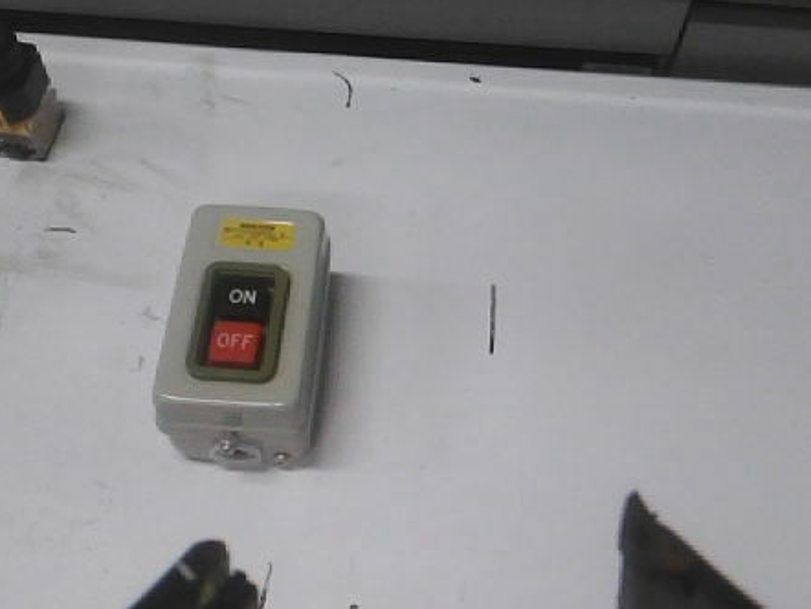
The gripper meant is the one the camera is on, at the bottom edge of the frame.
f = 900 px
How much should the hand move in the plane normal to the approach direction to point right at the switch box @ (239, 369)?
6.9 centimetres left, 5.1 centimetres down
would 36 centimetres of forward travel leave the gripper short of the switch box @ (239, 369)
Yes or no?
no
